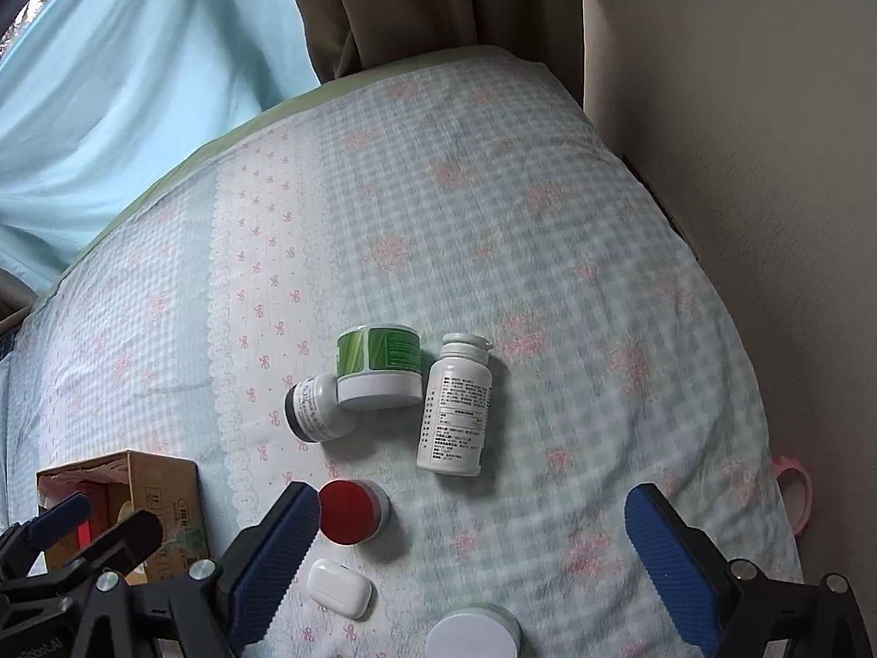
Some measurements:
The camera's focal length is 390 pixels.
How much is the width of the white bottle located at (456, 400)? Approximately 1.9 inches.
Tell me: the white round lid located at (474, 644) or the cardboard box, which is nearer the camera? The white round lid.
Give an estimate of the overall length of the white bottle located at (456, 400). Approximately 4.3 inches.
